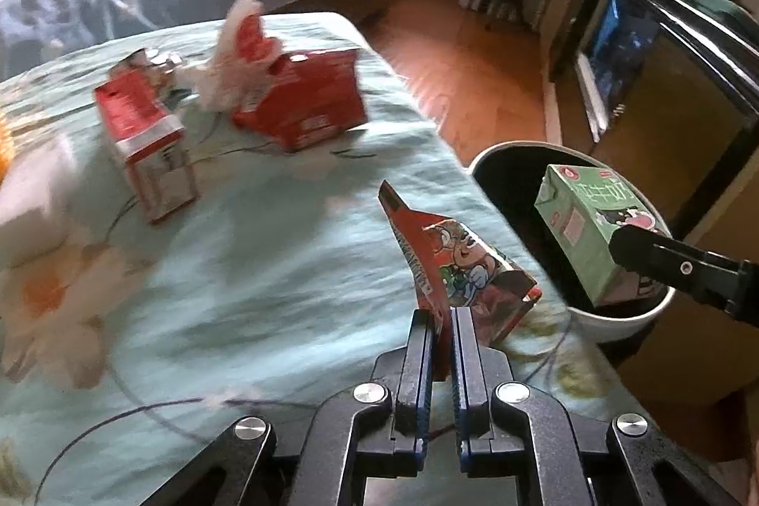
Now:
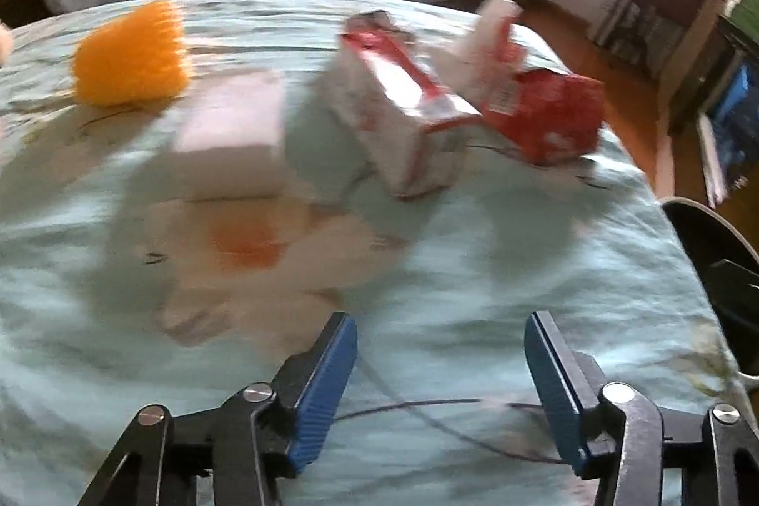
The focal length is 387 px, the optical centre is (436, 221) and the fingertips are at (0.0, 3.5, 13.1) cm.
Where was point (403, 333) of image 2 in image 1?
[144, 345]
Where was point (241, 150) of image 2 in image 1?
[22, 218]
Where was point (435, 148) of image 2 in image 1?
[158, 171]
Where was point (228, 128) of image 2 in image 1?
[16, 201]
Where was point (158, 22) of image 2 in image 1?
out of view
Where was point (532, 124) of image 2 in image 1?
[278, 113]
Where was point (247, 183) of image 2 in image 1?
[36, 243]
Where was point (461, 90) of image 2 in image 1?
[214, 102]
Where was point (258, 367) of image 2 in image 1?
[53, 388]
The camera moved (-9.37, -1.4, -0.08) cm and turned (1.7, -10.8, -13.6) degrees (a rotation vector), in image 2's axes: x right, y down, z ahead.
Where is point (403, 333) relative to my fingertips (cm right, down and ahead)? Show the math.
Match in image 1: (144, 345)
Lens distortion: too large to triangulate
Depth by eye ≈ 14.1 cm
Right of the camera = (x − centre x) × depth / focal length = (403 − 436) × 14.1 / 387 = -1.2 cm
Down from the camera = (y − centre y) × depth / focal length = (333 − 221) × 14.1 / 387 = 4.1 cm
From the fingertips = (right, down, depth) − fingertips = (-1.2, 4.1, 14.1) − (0.0, 3.5, 13.1) = (-1.2, 0.6, 1.0) cm
Would the fingertips close on that exact spot? maybe
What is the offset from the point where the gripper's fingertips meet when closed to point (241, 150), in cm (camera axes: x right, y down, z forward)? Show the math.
Match in image 1: (22, 218)
Lens distortion: too large to triangulate
Depth by eye ≈ 14.2 cm
Right of the camera ≈ -8.0 cm
Down from the camera ≈ -2.9 cm
From the fingertips = (right, down, depth) − fingertips = (-8.0, -2.9, 14.2) − (0.0, 3.5, 13.1) = (-8.0, -6.4, 1.1) cm
Would the fingertips close on that exact spot? no
